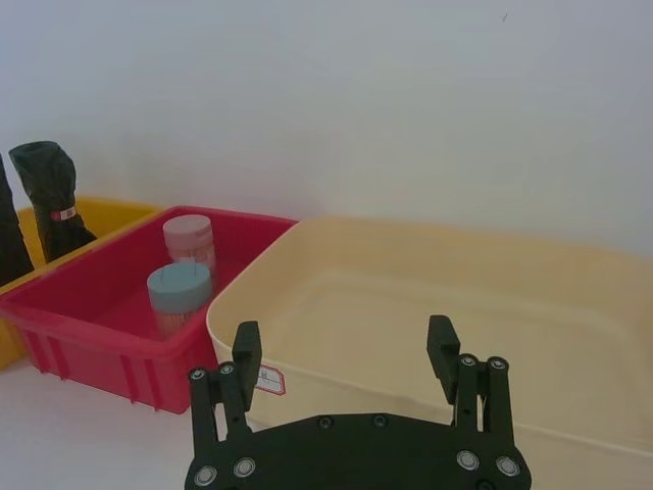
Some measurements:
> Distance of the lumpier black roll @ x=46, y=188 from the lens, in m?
about 0.41 m
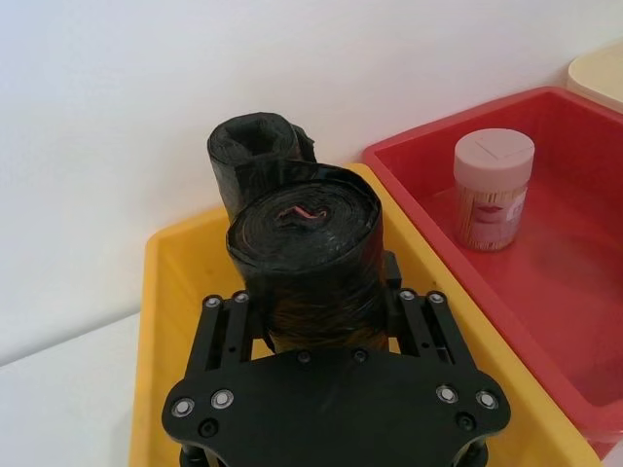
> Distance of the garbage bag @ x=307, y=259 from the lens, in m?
about 0.13 m
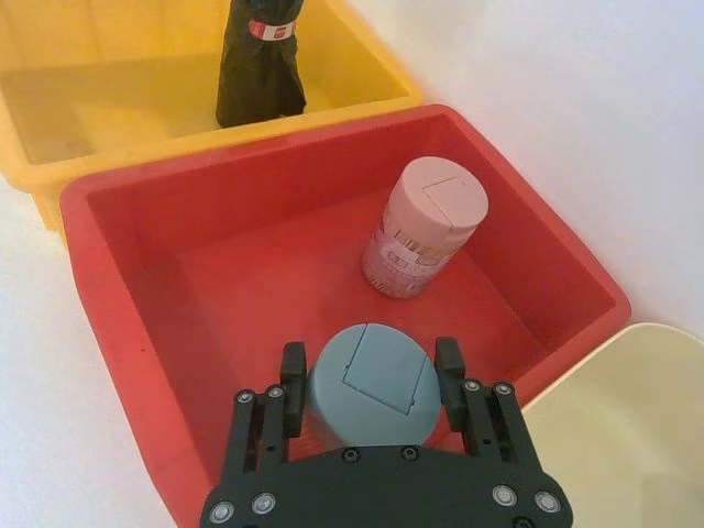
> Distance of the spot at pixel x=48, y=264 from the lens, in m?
about 0.23 m
